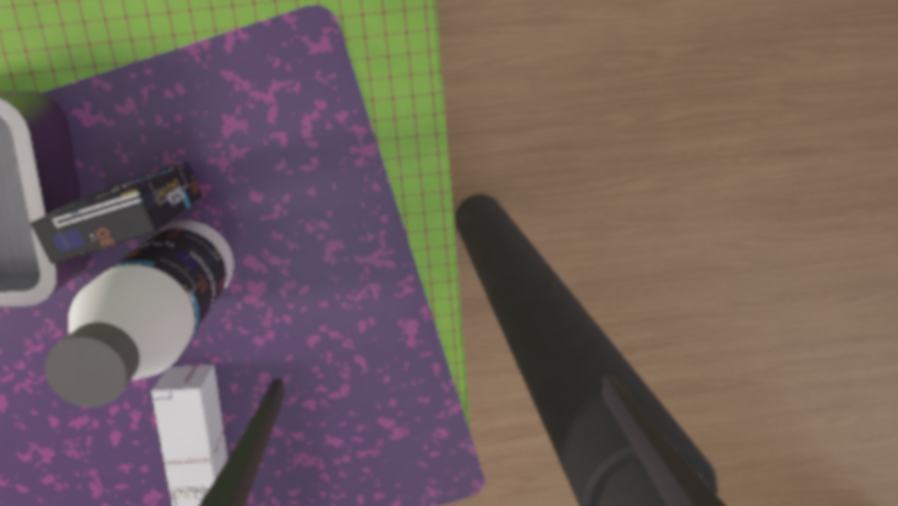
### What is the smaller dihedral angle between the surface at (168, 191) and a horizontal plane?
90 degrees

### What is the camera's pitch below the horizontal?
70 degrees

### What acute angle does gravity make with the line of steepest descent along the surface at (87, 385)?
90 degrees

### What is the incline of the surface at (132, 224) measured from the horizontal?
0 degrees

